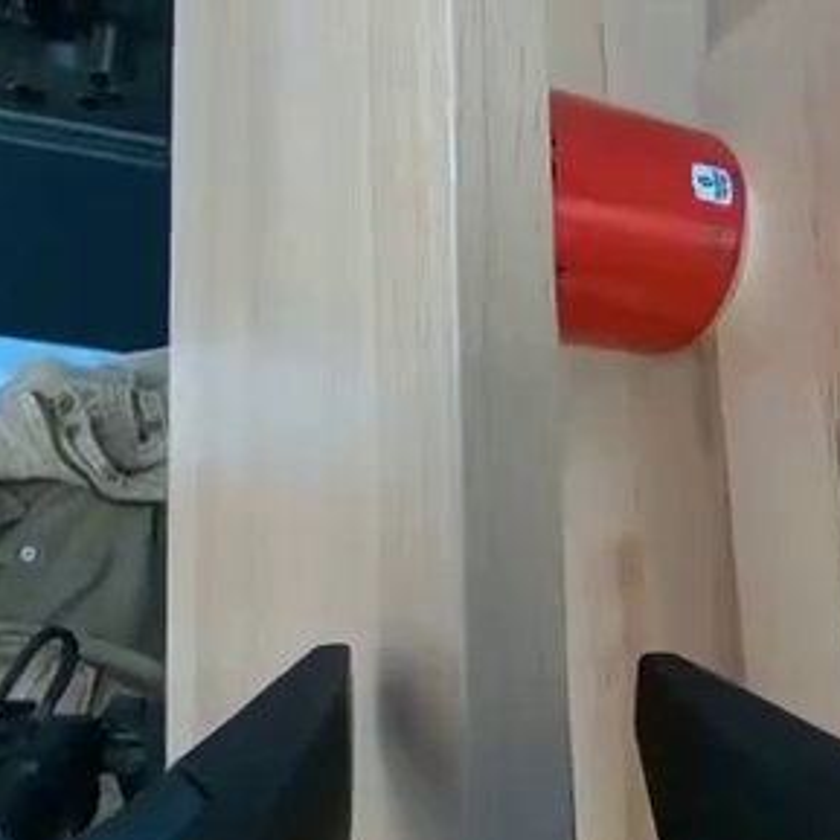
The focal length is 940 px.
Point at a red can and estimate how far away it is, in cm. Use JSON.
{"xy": [649, 175], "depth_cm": 25.5}
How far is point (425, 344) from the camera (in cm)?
9.8
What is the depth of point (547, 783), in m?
0.086
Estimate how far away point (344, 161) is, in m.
0.132
